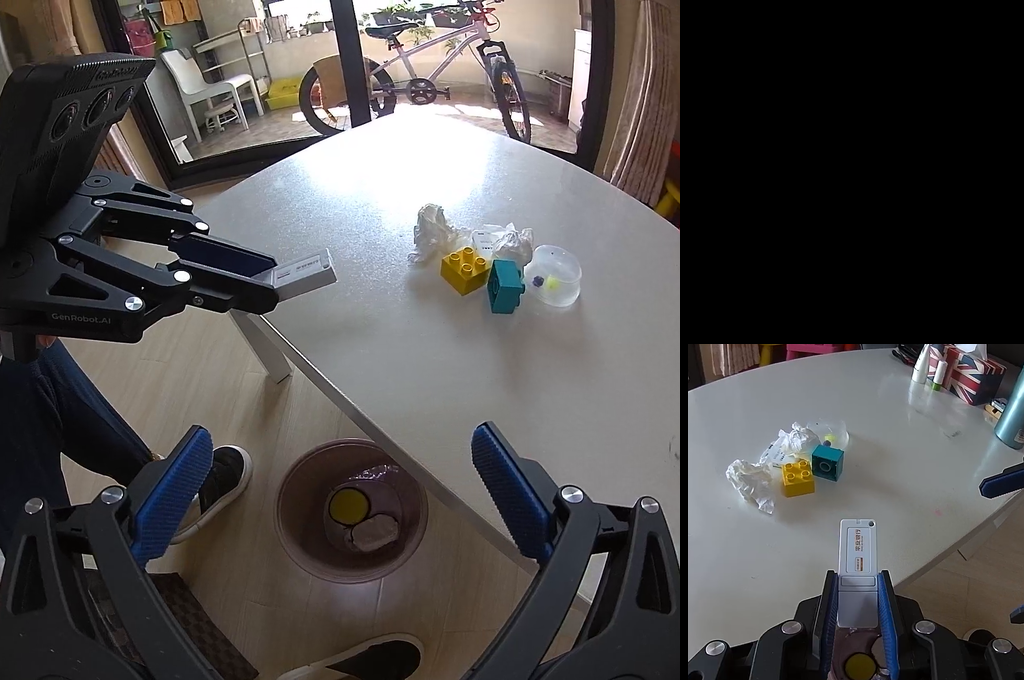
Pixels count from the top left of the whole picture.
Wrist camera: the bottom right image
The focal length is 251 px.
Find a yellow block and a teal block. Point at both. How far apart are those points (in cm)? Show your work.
Yellow block: pixel (797, 479), depth ≈ 25.3 cm
Teal block: pixel (828, 462), depth ≈ 26.3 cm
Offset across the image ≈ 3.6 cm
Depth offset = 26.3 − 25.3 = 1.0 cm
Distance = √(offset across the image² + depth offset²) = √(3.6² + 1.0²) = 3.7 cm
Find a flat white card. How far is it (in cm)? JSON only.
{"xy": [857, 558], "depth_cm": 12.7}
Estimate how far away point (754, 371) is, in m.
0.449
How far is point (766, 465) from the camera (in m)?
0.256
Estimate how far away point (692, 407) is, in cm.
36.4
